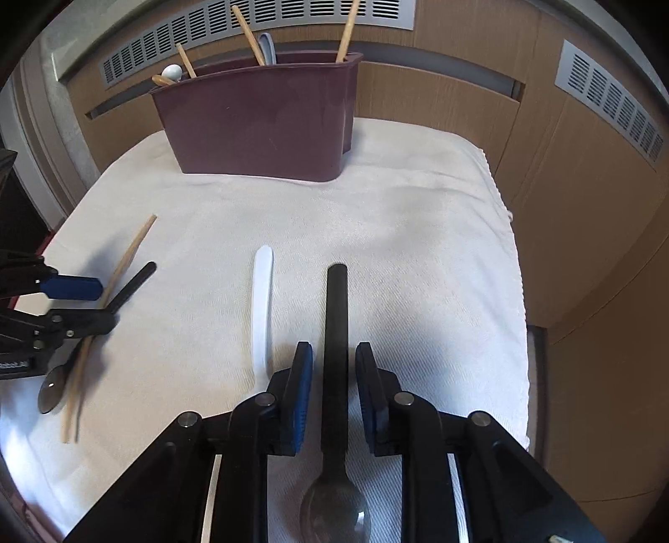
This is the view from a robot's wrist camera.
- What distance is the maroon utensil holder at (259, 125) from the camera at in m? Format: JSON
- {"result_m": 0.169}
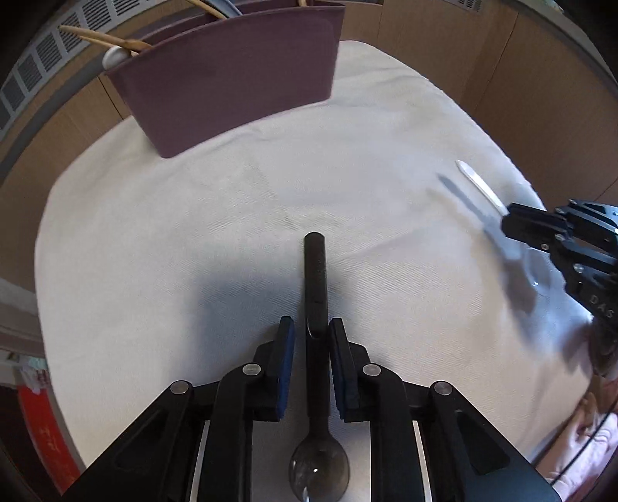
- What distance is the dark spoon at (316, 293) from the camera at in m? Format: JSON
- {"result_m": 0.127}
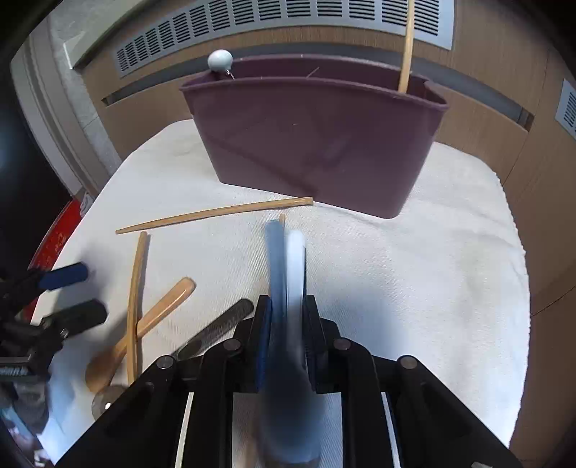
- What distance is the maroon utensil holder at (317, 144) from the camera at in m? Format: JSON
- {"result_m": 0.135}
